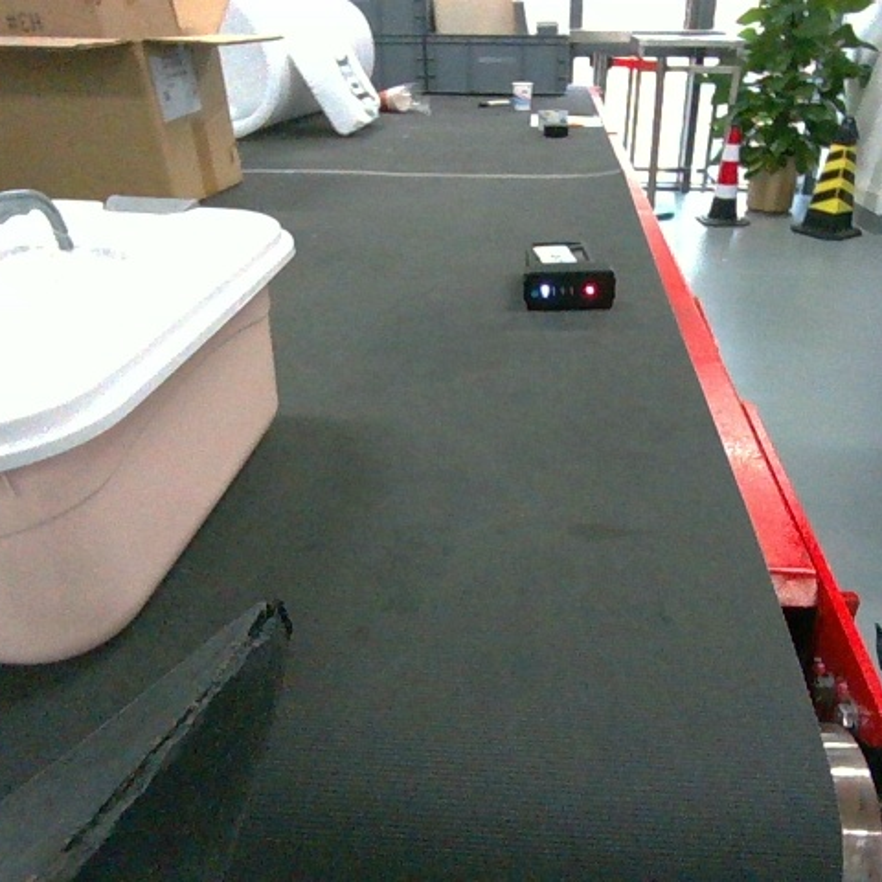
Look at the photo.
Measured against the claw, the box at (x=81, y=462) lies left.
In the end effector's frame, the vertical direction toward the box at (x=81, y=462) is down.
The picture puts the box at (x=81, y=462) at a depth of 320 millimeters.
